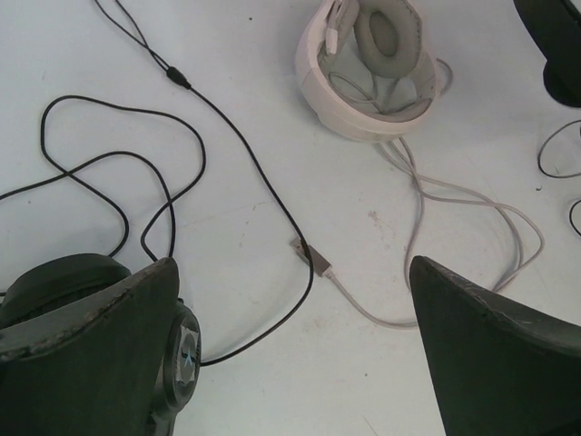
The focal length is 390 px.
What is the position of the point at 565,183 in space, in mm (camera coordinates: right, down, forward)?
(371, -46, 514)

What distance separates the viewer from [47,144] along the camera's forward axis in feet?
1.42

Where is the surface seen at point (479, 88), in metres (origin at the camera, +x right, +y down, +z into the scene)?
(0.278, -0.190, 0.563)

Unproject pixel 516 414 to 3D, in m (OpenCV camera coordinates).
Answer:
(0.045, 0.040, 0.076)

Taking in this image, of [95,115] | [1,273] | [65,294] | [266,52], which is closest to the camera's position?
[65,294]

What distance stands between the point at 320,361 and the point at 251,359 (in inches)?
2.65

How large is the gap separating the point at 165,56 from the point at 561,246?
1.820 ft

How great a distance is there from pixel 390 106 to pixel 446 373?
18.22 inches

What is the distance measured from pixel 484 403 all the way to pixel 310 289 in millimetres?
319

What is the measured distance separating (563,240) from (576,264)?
33 mm

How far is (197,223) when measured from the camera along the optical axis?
0.42 meters

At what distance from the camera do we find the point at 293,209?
0.44m

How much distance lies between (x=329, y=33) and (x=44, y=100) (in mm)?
336

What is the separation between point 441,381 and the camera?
11.5 centimetres

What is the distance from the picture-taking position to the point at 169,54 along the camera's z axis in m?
0.51

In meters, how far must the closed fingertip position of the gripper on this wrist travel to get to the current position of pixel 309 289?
0.26

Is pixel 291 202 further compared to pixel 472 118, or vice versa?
pixel 472 118

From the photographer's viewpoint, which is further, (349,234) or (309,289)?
(349,234)

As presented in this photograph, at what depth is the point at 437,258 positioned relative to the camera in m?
0.44

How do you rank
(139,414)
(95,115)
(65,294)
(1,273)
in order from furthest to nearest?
(95,115) → (1,273) → (65,294) → (139,414)

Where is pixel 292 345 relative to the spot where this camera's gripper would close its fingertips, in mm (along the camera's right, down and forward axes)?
(1, 107, 234)

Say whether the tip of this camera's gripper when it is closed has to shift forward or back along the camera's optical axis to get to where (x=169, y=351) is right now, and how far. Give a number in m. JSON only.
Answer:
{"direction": "forward", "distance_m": 0.130}

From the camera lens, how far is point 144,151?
44.6 cm

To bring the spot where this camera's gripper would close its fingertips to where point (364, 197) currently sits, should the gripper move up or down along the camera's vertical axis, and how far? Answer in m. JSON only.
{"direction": "up", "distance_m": 0.042}

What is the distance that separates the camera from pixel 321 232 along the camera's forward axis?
0.44 meters

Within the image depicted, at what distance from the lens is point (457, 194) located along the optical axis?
482mm

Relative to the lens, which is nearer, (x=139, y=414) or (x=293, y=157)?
(x=139, y=414)
